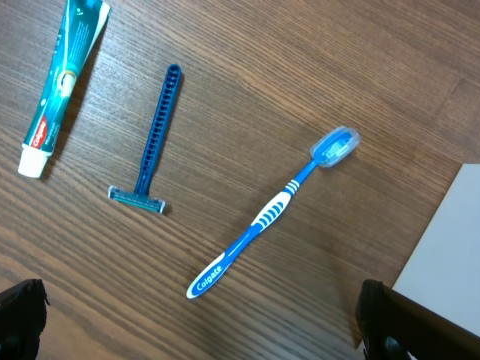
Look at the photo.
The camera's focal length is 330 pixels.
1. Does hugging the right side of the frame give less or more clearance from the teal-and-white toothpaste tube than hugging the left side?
more
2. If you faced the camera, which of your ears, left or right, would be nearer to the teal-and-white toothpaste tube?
right
